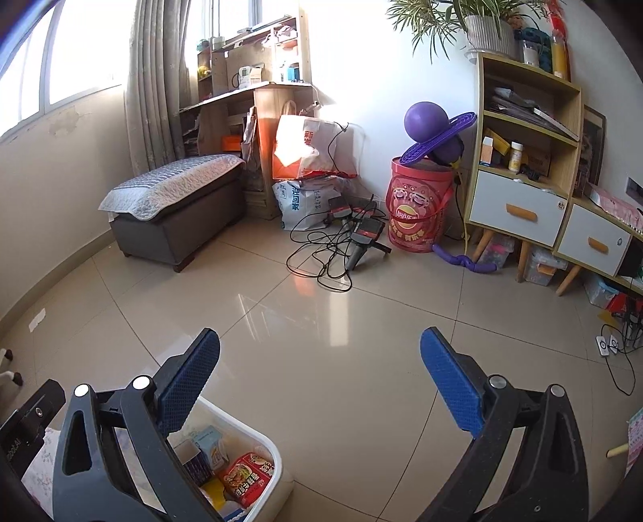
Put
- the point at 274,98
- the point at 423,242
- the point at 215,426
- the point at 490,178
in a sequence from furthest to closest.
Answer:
the point at 274,98
the point at 423,242
the point at 490,178
the point at 215,426

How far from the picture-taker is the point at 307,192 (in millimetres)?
1082

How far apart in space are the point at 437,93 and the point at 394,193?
1.685ft

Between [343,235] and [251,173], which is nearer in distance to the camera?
[343,235]

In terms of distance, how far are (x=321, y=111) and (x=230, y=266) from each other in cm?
88.4

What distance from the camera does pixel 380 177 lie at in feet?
3.736

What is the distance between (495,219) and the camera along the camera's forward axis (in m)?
0.685

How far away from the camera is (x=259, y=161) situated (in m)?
1.119

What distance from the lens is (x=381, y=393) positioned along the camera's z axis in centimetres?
51.2

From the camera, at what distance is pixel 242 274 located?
2.995 ft

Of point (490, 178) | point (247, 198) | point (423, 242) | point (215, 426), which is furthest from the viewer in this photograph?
point (247, 198)

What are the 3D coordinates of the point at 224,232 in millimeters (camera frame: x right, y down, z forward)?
(-499, -153, 1202)

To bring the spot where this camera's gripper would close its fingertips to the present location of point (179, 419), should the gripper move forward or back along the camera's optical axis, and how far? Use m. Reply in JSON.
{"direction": "back", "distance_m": 0.066}

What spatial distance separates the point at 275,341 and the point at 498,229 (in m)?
0.814

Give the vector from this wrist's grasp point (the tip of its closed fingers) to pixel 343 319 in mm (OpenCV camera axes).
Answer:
(64, 131, 586)

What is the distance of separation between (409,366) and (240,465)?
45.8 cm

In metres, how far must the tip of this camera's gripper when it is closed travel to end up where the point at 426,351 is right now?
0.055

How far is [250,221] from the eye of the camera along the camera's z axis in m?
1.296

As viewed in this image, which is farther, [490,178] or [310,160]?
[310,160]

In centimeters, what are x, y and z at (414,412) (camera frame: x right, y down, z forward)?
(21.0, 34.0, 46.0)

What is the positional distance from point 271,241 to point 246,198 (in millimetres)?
363

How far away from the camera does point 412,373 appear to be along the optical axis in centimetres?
54.8

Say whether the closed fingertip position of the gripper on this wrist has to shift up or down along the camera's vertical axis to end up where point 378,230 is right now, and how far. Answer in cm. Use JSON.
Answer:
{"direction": "up", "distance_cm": 15.3}

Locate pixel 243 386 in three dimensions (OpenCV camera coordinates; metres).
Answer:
(-0.193, 0.308, 0.538)

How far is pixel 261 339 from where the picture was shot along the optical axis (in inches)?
26.14

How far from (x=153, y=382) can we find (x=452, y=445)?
1.922ft

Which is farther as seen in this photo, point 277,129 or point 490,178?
point 277,129
